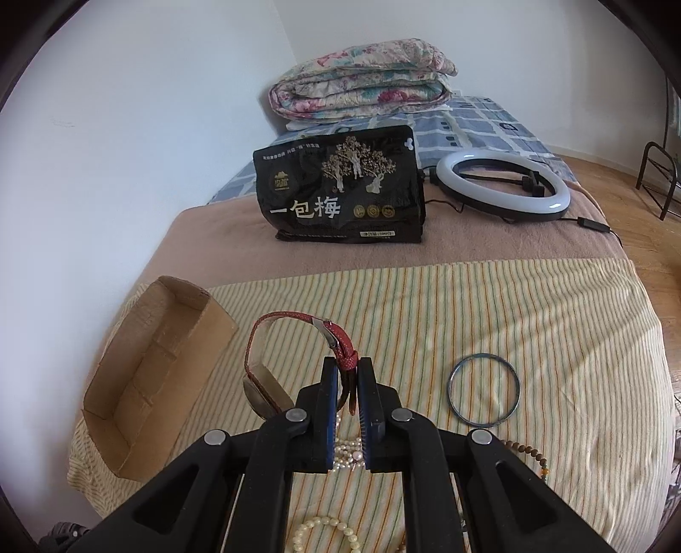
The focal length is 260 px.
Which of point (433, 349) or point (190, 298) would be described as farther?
point (190, 298)

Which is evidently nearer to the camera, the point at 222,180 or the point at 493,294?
the point at 493,294

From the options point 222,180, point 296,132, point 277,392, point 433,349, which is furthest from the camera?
point 296,132

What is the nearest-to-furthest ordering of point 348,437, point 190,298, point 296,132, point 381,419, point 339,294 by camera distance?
1. point 381,419
2. point 348,437
3. point 339,294
4. point 190,298
5. point 296,132

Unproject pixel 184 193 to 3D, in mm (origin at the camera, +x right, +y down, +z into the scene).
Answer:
(-453, -296, 610)

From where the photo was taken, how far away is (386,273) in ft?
0.994

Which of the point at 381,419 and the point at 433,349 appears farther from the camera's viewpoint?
the point at 433,349

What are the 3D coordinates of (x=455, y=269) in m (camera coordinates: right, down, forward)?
(0.130, -0.031, 0.283)

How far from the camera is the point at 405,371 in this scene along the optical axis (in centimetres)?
22.9

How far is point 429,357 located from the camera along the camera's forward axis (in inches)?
9.04

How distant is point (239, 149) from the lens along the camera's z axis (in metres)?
0.791

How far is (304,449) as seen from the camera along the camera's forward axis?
0.215 feet

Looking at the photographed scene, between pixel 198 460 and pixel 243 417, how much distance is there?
20.9 cm

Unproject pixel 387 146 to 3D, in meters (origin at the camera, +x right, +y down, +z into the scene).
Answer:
(0.051, -0.173, 0.264)

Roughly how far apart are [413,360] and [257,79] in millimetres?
1196

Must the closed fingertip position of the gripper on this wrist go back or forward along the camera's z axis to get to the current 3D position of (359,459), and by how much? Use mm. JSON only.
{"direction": "forward", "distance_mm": 60}

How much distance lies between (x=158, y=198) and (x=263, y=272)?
46.0cm

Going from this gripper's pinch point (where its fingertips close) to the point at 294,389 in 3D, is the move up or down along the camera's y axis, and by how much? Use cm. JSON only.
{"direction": "down", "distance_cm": 5.5}

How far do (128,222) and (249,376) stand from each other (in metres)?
0.612

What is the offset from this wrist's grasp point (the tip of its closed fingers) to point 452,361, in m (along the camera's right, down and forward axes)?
(0.099, 0.023, 0.091)

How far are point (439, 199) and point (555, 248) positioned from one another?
197 mm

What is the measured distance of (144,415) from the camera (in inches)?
9.87

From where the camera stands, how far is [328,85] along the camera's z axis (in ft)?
2.529

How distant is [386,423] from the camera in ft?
0.251

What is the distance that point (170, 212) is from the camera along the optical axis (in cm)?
57.5

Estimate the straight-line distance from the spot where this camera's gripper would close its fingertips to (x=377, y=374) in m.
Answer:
0.114

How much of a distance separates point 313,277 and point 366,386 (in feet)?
0.801
